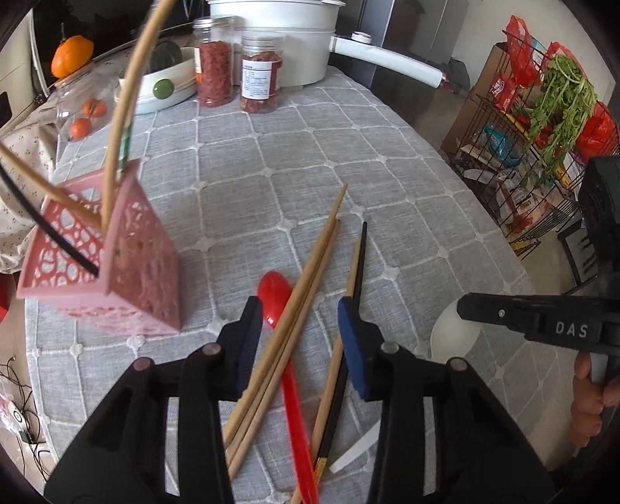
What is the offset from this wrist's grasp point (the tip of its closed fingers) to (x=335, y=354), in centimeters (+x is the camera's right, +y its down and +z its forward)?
(2.5, 4.1, 2.0)

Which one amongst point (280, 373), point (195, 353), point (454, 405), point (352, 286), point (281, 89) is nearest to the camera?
point (454, 405)

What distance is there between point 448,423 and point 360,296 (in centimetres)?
13.5

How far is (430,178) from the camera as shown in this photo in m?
0.27

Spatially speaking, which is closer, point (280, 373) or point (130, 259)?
point (130, 259)

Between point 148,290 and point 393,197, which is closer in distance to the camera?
point 148,290

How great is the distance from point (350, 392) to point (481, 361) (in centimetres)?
12.9

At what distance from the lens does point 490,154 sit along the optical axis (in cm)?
36.6

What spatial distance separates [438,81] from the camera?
0.29 m

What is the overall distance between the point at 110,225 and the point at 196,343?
0.10 meters

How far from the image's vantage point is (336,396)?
0.14 m

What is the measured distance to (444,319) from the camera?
14.5cm

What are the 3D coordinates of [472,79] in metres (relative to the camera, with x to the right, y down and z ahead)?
(1.745, -1.661, 1.482)

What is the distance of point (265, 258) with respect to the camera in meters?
0.19

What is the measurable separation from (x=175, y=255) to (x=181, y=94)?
0.28 m

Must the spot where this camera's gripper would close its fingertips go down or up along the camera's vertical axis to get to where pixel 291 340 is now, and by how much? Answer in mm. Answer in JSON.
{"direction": "down", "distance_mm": 28}

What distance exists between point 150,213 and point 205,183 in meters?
0.11

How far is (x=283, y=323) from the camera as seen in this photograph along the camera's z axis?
0.15 m

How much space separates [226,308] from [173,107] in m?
0.33

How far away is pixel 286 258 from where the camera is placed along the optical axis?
0.19 meters

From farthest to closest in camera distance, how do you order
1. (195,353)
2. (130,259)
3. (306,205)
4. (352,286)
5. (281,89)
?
(281,89), (306,205), (352,286), (130,259), (195,353)

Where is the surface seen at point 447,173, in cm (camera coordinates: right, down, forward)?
(21.0, -10.1, 28.1)

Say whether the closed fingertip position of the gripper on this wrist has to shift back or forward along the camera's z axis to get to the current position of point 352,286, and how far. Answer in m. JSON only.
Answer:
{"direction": "forward", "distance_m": 0.048}

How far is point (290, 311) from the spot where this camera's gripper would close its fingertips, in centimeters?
2.6

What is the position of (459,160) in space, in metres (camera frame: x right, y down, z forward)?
(0.396, -0.206, 0.467)

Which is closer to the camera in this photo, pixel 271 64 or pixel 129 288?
pixel 129 288

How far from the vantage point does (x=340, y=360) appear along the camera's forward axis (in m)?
0.15
